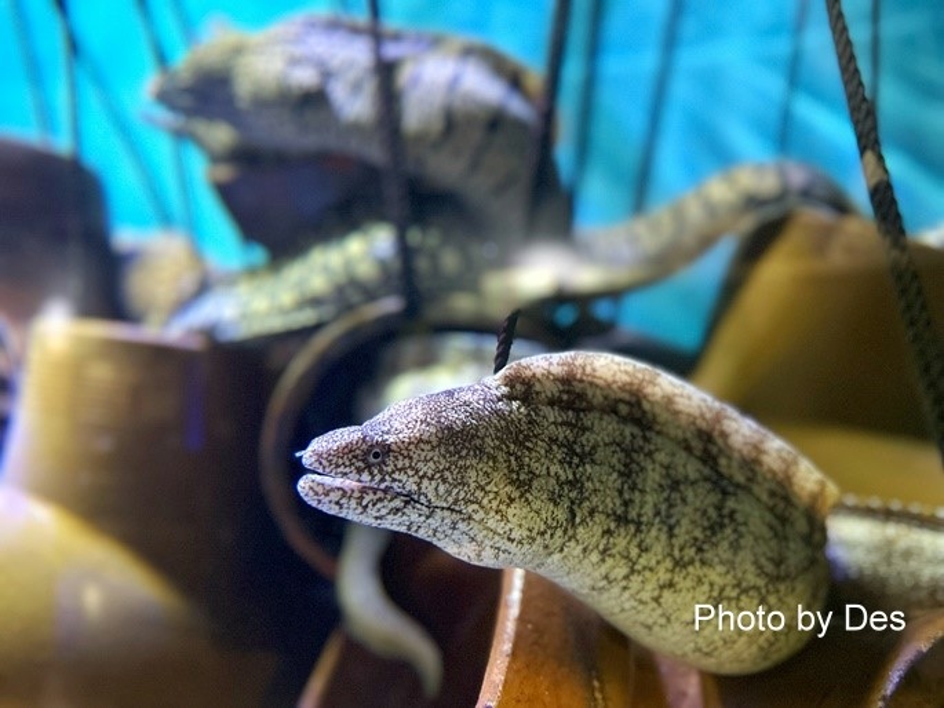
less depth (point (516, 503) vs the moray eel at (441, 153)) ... Point (516, 503).
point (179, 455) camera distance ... 23.8 in.
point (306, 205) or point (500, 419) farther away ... Point (306, 205).
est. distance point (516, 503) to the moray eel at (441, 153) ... 17.4 in.
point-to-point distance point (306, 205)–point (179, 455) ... 10.2 in.
